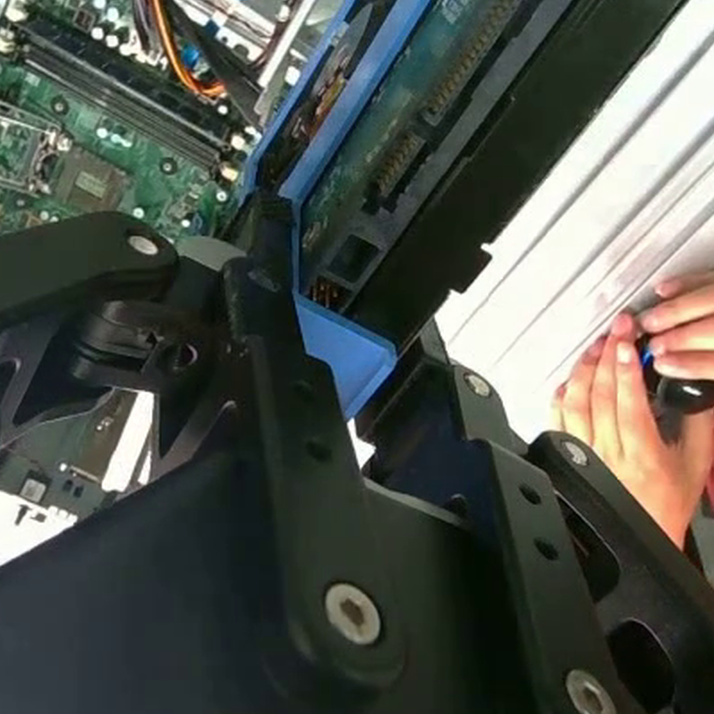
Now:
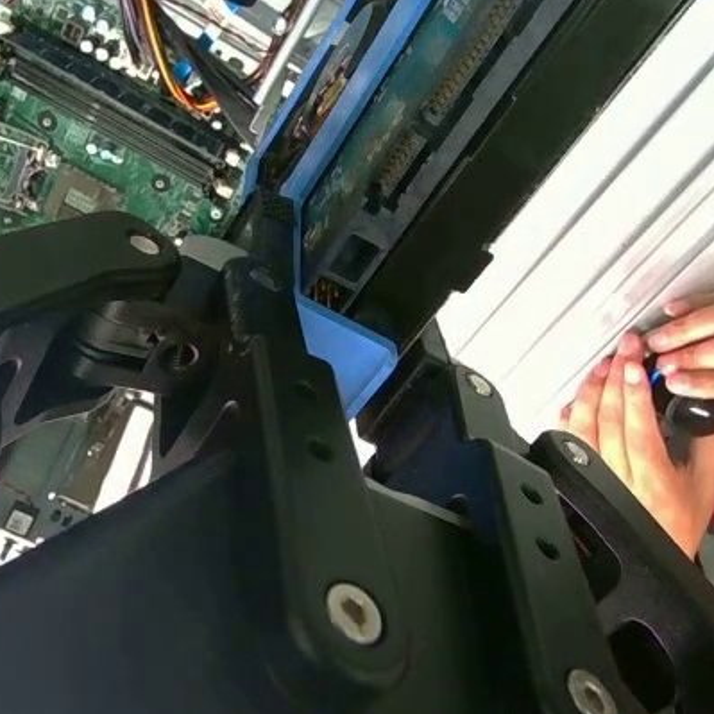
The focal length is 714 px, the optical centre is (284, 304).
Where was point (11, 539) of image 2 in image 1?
[25, 506]
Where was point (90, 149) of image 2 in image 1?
[101, 133]
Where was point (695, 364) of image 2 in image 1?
[684, 345]
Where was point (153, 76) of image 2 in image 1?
[161, 61]
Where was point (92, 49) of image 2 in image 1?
[102, 36]
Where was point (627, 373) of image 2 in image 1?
[619, 352]
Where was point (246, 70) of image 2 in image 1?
[250, 56]
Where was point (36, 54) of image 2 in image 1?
[49, 41]
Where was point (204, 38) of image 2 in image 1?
[211, 25]
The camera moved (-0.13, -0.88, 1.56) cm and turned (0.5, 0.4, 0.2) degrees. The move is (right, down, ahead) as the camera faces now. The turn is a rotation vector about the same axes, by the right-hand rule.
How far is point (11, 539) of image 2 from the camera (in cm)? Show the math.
Match in image 1: (25, 506)
Lens distortion: small
Without the rotation = (25, 506) rotated by (-0.5, -0.4, -0.2) degrees = (19, 514)
Disparity in y = 514 − 539 = -25 px
Pixels from centre = 514 − 304 = 210 px
Depth = (focal length × move down − pixels from centre × move ahead) / disparity = (714 × (-0.88) − 210 × 1.56) / (-25) = (-628.32 − 327.6) / (-25) = -955.92 / (-25) = 38.2 cm
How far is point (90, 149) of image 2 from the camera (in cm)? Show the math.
Match in image 1: (101, 133)
Lens distortion: small
Without the rotation = (101, 133) rotated by (-0.5, -0.4, -0.2) degrees = (95, 140)
Disparity in y = 140 − 149 = -9 px, too small to triangulate
Estimated depth ≈ 41.9 cm
